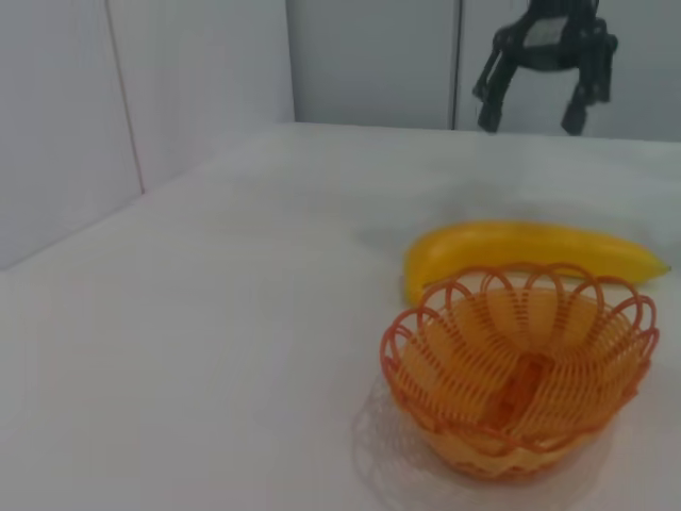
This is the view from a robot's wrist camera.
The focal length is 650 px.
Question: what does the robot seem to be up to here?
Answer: probably putting the banana in the basket

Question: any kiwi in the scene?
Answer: no, no kiwi visible

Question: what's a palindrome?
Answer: It's a word or phrase that reads the same forwards and backwards, like "level".

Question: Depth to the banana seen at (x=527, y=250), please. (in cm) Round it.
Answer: 49

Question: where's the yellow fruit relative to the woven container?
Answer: The banana is right behind the basket on the white surface.

